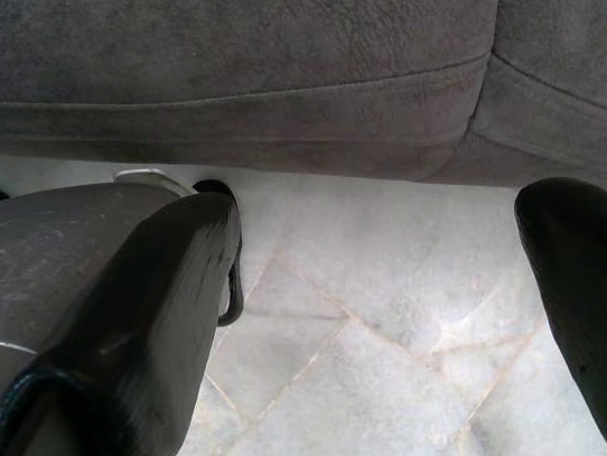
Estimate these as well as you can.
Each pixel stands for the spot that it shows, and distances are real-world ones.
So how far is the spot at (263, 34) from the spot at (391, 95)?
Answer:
71 mm.
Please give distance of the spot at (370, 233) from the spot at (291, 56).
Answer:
439 mm.
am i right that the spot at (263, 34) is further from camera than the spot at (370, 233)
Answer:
No.
